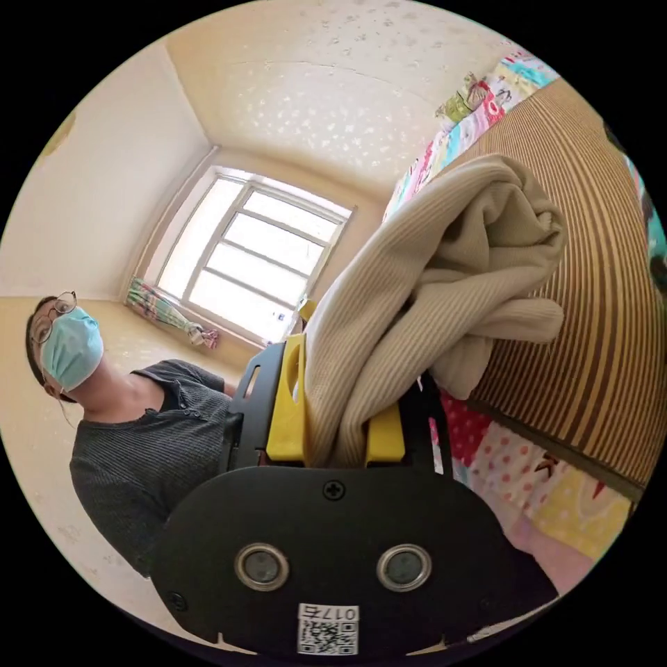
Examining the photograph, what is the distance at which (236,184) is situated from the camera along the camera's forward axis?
6.329ft

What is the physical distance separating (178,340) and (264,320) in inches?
42.54

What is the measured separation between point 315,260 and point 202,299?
146.9 cm

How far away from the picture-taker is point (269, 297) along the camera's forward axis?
214.7cm

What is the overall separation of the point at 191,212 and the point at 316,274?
6.620ft

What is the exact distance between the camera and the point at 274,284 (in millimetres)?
2158

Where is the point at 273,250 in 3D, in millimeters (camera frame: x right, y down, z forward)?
(-718, -1074, 2120)

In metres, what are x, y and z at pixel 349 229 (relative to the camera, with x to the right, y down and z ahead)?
(0.178, -1.209, 1.924)

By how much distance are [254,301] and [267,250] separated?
2.069ft

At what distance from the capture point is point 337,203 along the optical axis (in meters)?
1.895

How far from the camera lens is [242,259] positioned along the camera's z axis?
2083 millimetres

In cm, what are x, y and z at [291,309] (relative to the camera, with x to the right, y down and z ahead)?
(-48.2, -35.5, 218.1)

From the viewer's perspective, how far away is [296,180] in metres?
1.830

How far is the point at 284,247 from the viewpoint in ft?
6.991

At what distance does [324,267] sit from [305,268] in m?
0.322

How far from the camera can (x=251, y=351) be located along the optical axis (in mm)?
2051

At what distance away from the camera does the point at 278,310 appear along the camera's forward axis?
7.138 feet

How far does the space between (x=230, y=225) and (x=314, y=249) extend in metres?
1.153
